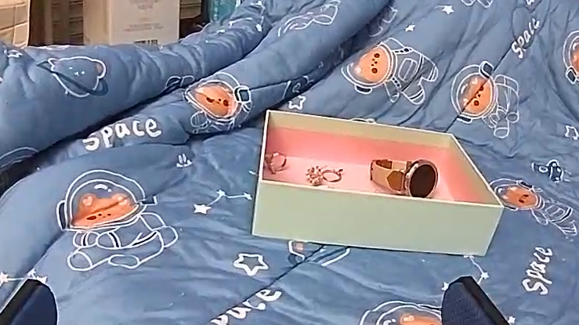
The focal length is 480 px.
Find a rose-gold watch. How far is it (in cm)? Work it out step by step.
Location: (414, 179)
Opposite edges: (370, 177), (437, 179)
Size in the image = √((437 − 370)² + (179 − 177)²) = 67 px
Actual size ≈ 6.5 cm
Depth = focal length × actual size / size in the image = 480 × 6.5 / 67 = 46.6 cm
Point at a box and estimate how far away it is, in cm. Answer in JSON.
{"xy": [349, 211], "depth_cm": 35.1}
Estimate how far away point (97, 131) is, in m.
0.438
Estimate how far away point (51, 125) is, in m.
0.376
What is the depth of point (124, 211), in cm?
35.4
